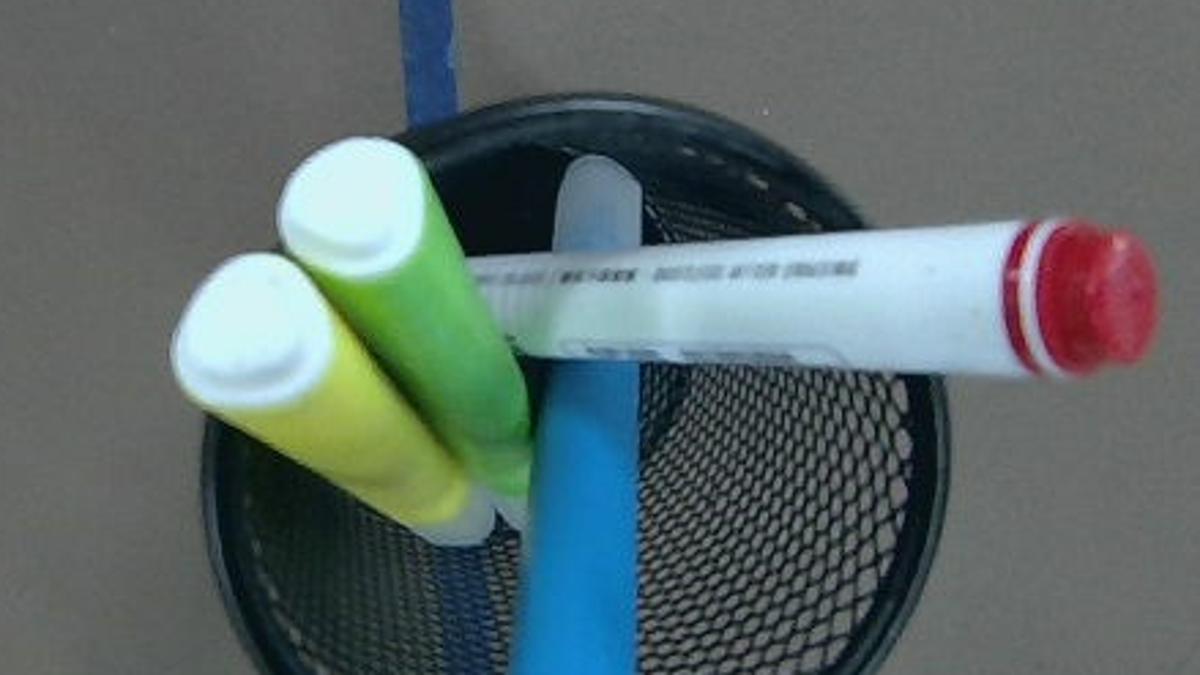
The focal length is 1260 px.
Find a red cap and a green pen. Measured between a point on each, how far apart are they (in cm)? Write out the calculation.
Red cap: at (1094, 293), depth ≈ 11.5 cm
Green pen: at (362, 211), depth ≈ 12.3 cm
Difference in the image plane ≈ 6.8 cm
Depth difference = 12.3 − 11.5 = 0.8 cm
Total distance = √(difference in the image plane² + depth difference²) = √(6.8² + 0.8²) = 6.8 cm
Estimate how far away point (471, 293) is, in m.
0.14
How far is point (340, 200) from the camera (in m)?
0.12
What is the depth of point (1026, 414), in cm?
25.7
